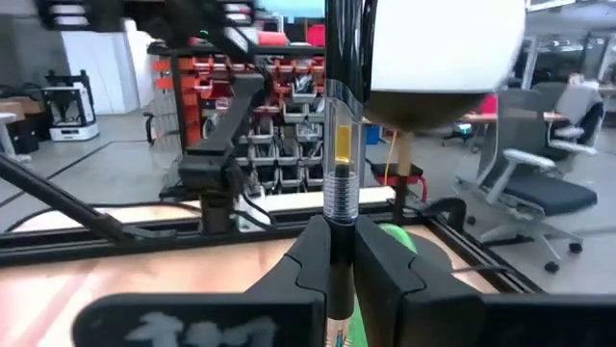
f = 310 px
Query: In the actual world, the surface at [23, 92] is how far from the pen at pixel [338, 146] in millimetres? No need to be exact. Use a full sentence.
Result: Measured point to point, the surface at [23, 92] and the pen at pixel [338, 146] are 5651 mm apart.
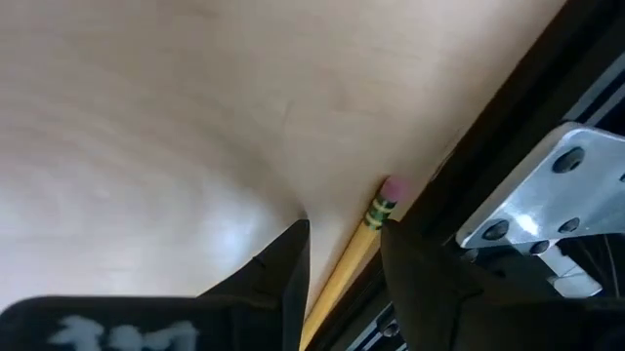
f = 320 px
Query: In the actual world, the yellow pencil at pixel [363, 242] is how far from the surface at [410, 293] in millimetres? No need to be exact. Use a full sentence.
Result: Measured point to point, the yellow pencil at pixel [363, 242] and the surface at [410, 293] are 41 mm apart.
